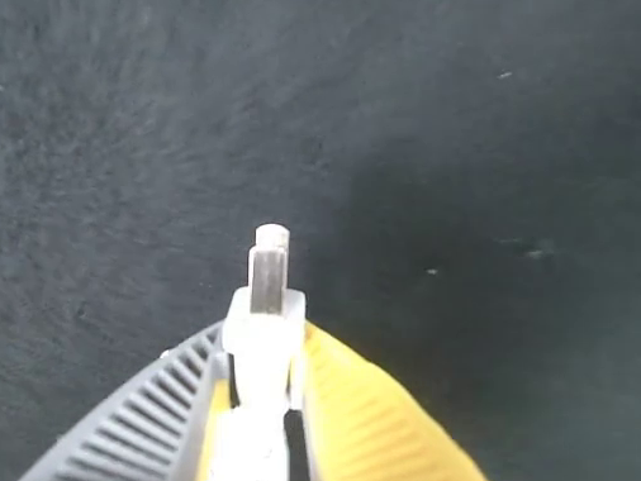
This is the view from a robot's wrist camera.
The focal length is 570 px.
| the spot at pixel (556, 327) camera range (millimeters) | 166 |
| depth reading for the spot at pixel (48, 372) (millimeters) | 164 |
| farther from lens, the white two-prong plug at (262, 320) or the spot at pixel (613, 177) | spot at pixel (613, 177) |
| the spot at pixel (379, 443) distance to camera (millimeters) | 92 |
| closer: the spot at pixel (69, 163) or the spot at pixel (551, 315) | spot at pixel (69, 163) |
